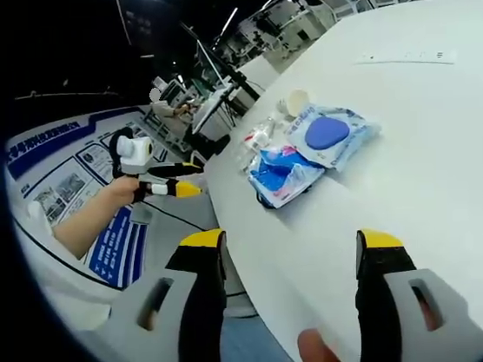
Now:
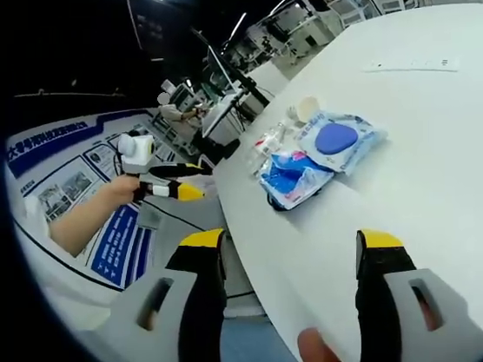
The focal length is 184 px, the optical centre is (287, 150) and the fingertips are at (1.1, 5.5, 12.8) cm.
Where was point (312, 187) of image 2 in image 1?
[302, 183]
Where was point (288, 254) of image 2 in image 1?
[279, 253]
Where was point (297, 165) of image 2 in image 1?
[286, 161]
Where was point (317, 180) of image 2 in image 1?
[307, 176]
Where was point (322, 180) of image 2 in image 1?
[312, 176]
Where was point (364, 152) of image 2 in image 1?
[355, 147]
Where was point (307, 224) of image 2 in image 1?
[297, 221]
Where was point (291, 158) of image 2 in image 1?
[280, 153]
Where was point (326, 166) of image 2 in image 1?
[316, 162]
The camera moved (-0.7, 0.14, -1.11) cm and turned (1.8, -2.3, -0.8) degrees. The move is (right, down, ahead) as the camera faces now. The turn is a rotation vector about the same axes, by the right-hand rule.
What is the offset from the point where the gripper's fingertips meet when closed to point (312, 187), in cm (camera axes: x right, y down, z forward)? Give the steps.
Same point in image 1: (302, 183)
Lens distortion: small
Without the rotation = (302, 183) rotated by (-1.8, 2.3, 0.8) degrees = (309, 189)
Parallax in x = 309 - 312 = -3 px, too small to triangulate
Estimated depth ≈ 28.2 cm
Right of the camera = (x - centre x) × depth / focal length = (312 - 287) × 28.2 / 184 = 3.8 cm
Down from the camera = (y - centre y) × depth / focal length = (187 - 150) × 28.2 / 184 = 5.7 cm
Offset = (right, down, depth) - fingertips = (3.8, 5.7, 28.2) - (1.1, 5.5, 12.8) = (2.7, 0.2, 15.4) cm
Would closing now pinch that exact spot? no
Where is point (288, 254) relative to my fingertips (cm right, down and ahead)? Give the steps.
Same point in image 1: (279, 253)
Lens distortion: too large to triangulate
Estimated depth ≈ 26.3 cm
Right of the camera ≈ 0.3 cm
Down from the camera ≈ 16.9 cm
Offset = (right, down, depth) - fingertips = (0.3, 16.9, 26.3) - (1.1, 5.5, 12.8) = (-0.8, 11.4, 13.5) cm
Would closing now pinch that exact spot? no
